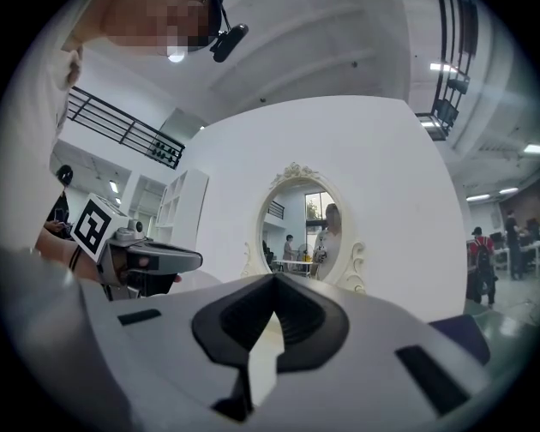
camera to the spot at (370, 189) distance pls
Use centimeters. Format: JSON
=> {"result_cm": 45.3}
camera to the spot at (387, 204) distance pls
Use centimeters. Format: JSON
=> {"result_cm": 40.7}
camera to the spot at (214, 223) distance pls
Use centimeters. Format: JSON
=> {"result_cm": 104.3}
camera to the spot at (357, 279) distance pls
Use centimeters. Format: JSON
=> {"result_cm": 40.3}
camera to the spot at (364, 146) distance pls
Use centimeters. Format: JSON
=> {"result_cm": 50.0}
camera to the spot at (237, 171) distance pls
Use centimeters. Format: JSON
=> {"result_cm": 102.8}
